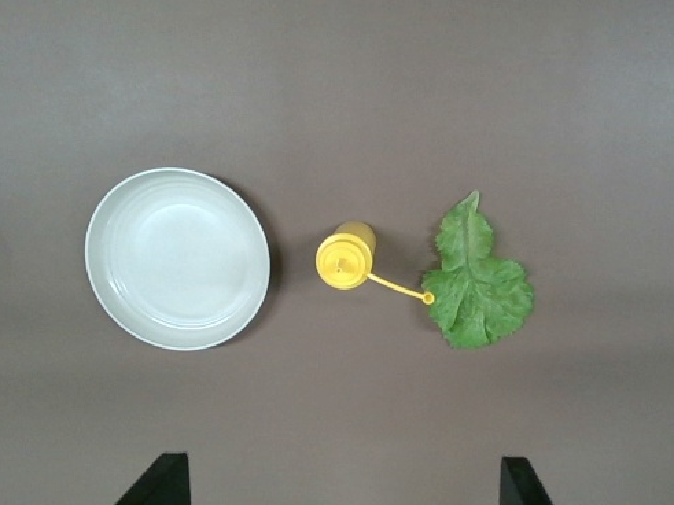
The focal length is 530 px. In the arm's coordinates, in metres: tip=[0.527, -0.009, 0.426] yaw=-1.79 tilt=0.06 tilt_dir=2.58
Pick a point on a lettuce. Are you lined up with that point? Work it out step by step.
Lettuce: at (475, 283)
Spot straight below the gripper: (379, 263)
Error right in the image ≈ 0.104 m
Error up in the image ≈ -0.019 m
Image right, in the arm's axes = (cos(yaw), sin(yaw)) = (cos(-1.79), sin(-1.79)) = (-0.217, -0.976)
Image up, in the arm's axes = (-sin(yaw), cos(yaw)) = (0.976, -0.217)
Move = error right × image right + error up × image up = 0.104 × (-0.217, -0.976) + (-0.019) × (0.976, -0.217) = (-0.041, -0.097) m
Target = tip + move = (0.527, -0.009) + (-0.041, -0.097) = (0.486, -0.106) m
Distance to move = √((-0.041)² + (-0.097)²) = 0.105 m
Lined up (within 0.02 m)? 0.105 ≥ 0.02, so no
